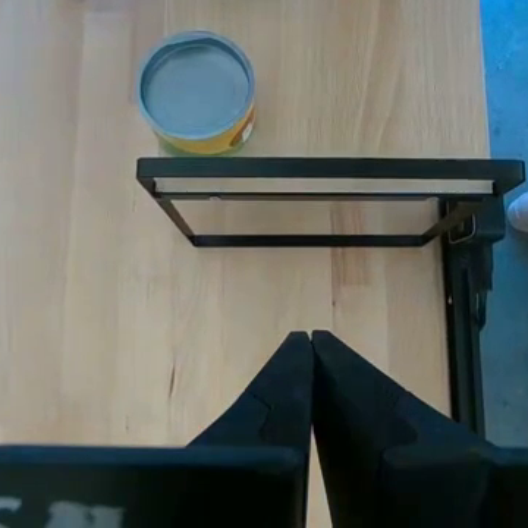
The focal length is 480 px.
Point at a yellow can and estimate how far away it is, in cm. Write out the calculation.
Location: (195, 74)
Endpoints: (192, 31), (198, 154)
Apparent size = √((198 − 192)² + (154 − 31)²) = 123 px
Physical size ≈ 6.9 cm
Depth = focal length × physical size ÷ apparent size = 480 × 6.9 ÷ 123 = 26.9 cm
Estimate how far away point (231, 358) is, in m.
0.408
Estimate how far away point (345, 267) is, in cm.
42.0
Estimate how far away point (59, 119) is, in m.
0.450
